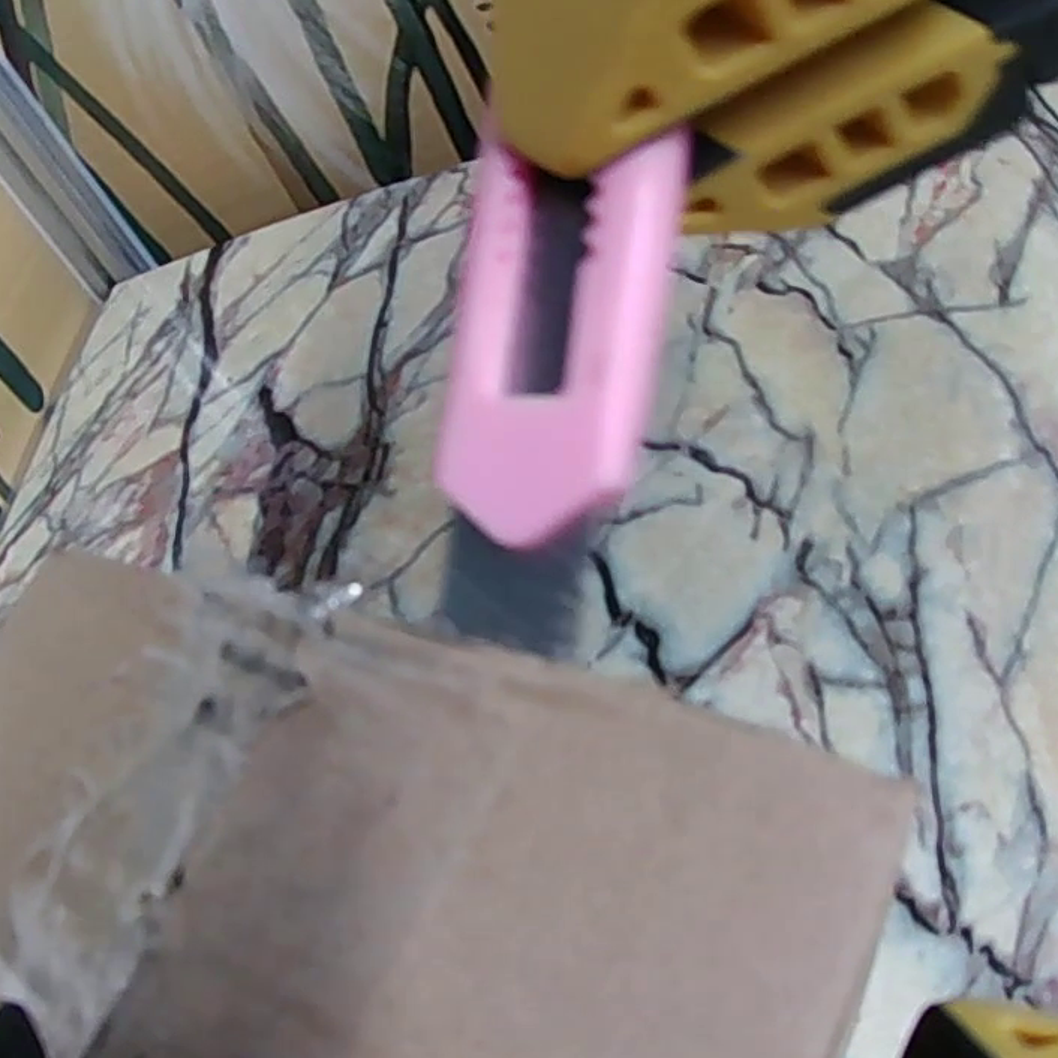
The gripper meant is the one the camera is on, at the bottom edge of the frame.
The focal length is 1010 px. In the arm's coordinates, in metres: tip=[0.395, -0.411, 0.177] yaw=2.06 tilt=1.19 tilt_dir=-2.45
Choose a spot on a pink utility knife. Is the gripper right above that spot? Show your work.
Pink utility knife: at (567, 264)
Where the gripper would land: (424, 1039)
Offset right in the picture ≈ 0.030 m
Offset up in the picture ≈ 0.082 m
Picture right, in the arm's axes = (cos(yaw), sin(yaw)) = (cos(2.06), sin(2.06)) = (-0.470, 0.883)
Picture up, in the arm's axes = (-sin(yaw), cos(yaw)) = (-0.883, -0.470)
Move = offset right * picture right + offset up * picture up = 0.030 * (-0.470, 0.883) + 0.082 * (-0.883, -0.470) = (-0.087, -0.012) m
Goal = tip + move = (0.395, -0.411) + (-0.087, -0.012) = (0.308, -0.423) m
Length of the move = sqrt((-0.087)^2 + (-0.012)^2) = 0.088 m
Lined up (within 0.02 m)? 0.088 >= 0.02, so no
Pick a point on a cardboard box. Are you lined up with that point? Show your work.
Cardboard box: at (439, 979)
Where the gripper would land: (424, 1039)
Offset right in the picture ≈ 0.005 m
Offset up in the picture ≈ 0.004 m
Picture right, in the arm's axes = (cos(yaw), sin(yaw)) = (cos(2.06), sin(2.06)) = (-0.470, 0.883)
Picture up, in the arm's axes = (-sin(yaw), cos(yaw)) = (-0.883, -0.470)
Move = offset right * picture right + offset up * picture up = 0.005 * (-0.470, 0.883) + 0.004 * (-0.883, -0.470) = (-0.006, 0.003) m
Goal = tip + move = (0.395, -0.411) + (-0.006, 0.003) = (0.389, -0.408) m
Length of the move = sqrt((-0.006)^2 + 0.003^2) = 0.007 m
Lined up (within 0.02 m)? 0.007 < 0.02, so yes
